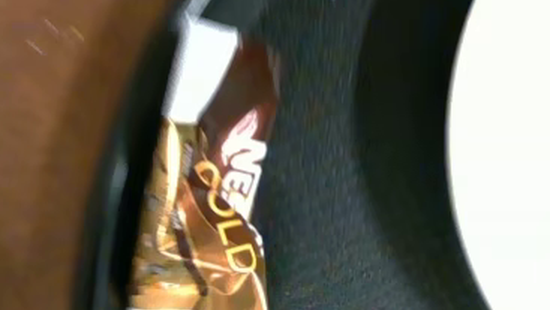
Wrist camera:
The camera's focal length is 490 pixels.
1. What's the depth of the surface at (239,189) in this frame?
126 millimetres
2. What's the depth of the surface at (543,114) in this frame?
138 millimetres
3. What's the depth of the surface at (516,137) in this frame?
138 millimetres
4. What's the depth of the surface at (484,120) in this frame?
137 millimetres
